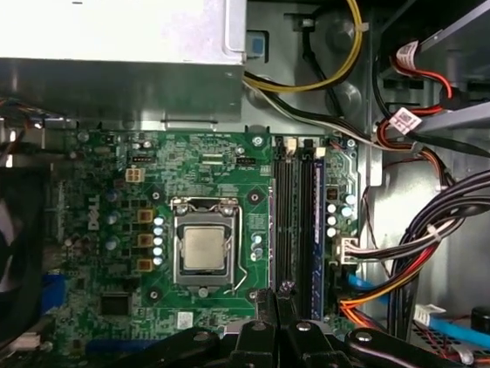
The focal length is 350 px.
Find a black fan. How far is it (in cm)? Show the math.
Location: (2, 250)
Edge pixels: (11, 168), (11, 340)
Size in the image = 340 - 168 = 172 px
Real size ≈ 9.2 cm
Depth = focal length × real size / size in the image = 350 × 9.2 / 172 = 18.7 cm
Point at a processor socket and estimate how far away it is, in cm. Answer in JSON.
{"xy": [201, 247], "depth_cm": 25.9}
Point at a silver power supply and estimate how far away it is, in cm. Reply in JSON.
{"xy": [106, 7], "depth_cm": 12.3}
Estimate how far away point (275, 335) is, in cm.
10.0
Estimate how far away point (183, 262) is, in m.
0.259
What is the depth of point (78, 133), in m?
0.260
